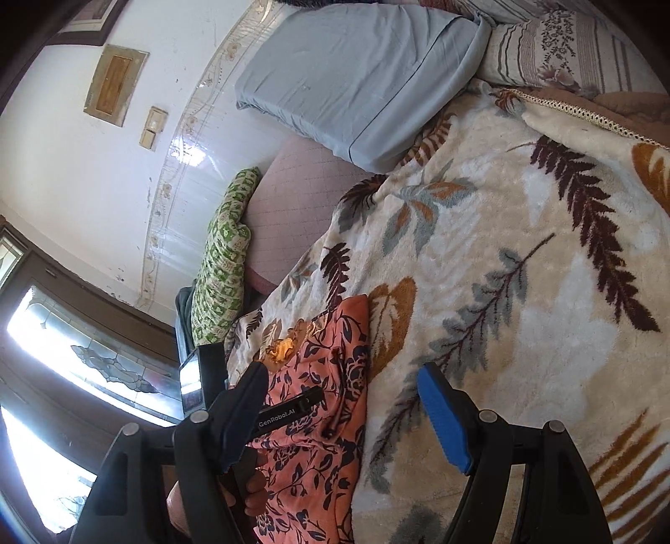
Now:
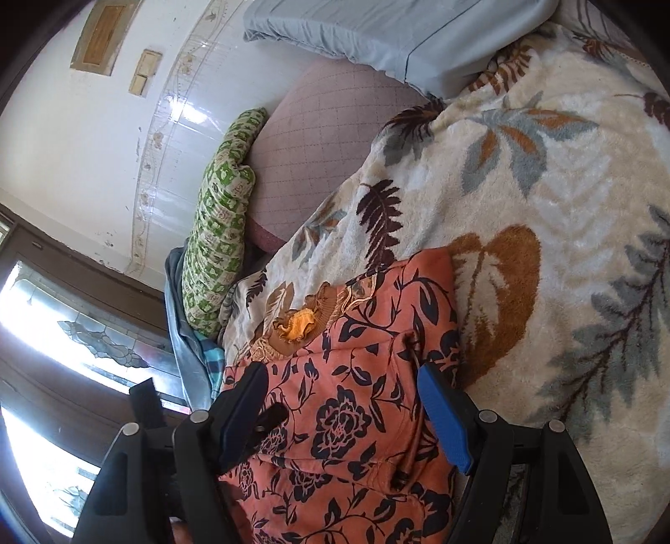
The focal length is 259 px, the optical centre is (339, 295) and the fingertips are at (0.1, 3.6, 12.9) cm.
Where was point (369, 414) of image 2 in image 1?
[319, 400]
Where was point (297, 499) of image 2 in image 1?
[276, 469]
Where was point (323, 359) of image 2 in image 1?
[294, 369]
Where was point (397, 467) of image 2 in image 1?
[327, 425]
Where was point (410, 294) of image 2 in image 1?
[339, 325]
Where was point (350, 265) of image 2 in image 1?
[317, 307]
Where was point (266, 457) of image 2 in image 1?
[258, 444]
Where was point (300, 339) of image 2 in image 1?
[283, 359]
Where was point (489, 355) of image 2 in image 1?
[384, 361]
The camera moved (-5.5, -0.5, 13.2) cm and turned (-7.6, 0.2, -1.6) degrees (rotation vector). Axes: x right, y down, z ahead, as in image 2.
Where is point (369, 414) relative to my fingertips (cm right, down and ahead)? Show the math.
Same point in image 1: (319, 400)
Lens distortion: too large to triangulate
Estimated depth ≈ 18.8 cm
Right of the camera ≈ 2.3 cm
Down from the camera ≈ 9.4 cm
From the fingertips = (right, down, depth) - fingertips = (2.3, 9.4, 18.8) - (0.1, 3.6, 12.9) = (2.2, 5.8, 5.9) cm
Is that point where the fingertips would close? no
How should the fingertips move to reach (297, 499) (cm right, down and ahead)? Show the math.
Same point in image 1: (276, 469)
Lens distortion: too large to triangulate
Estimated depth ≈ 20.5 cm
Right of the camera ≈ -4.5 cm
Down from the camera ≈ 21.3 cm
From the fingertips = (right, down, depth) - fingertips = (-4.5, 21.3, 20.5) - (0.1, 3.6, 12.9) = (-4.6, 17.7, 7.6) cm
Is that point where the fingertips would close? no
